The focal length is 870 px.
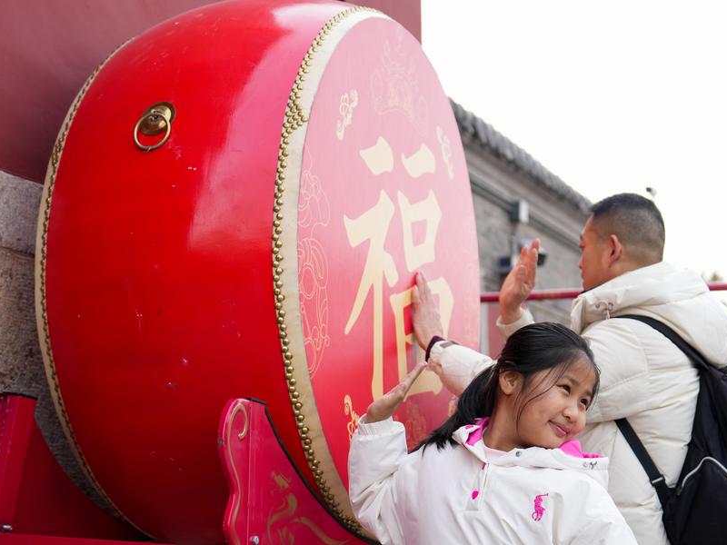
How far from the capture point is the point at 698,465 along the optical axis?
68.3 inches

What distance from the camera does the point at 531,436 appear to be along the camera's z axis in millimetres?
1416

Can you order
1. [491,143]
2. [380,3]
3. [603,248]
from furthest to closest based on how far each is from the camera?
[491,143] > [380,3] > [603,248]

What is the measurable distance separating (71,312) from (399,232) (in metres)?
0.73

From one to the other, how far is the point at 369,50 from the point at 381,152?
222 mm

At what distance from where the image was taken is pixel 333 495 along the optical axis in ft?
5.14

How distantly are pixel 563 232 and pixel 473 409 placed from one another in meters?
7.81

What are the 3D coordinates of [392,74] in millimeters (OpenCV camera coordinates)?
(66, -456, 2002)

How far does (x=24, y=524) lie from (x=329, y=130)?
3.03 feet

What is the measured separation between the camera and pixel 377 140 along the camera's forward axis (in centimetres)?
187

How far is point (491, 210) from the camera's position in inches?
298

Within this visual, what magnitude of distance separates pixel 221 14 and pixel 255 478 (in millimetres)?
942

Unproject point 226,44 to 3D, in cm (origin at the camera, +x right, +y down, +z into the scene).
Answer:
(-26, -43, 166)

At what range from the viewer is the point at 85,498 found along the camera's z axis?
1711mm

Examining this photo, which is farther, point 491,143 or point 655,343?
point 491,143

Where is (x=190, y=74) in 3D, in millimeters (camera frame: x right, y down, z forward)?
(-321, -369, 1618)

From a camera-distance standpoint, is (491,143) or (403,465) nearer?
(403,465)

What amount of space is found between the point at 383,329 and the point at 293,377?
14.9 inches

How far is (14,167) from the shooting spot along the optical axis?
71.9 inches

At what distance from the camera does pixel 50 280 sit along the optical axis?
62.3 inches

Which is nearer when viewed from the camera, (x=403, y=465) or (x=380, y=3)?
(x=403, y=465)

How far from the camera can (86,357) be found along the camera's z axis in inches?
60.3

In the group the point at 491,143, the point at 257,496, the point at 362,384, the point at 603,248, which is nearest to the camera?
the point at 257,496
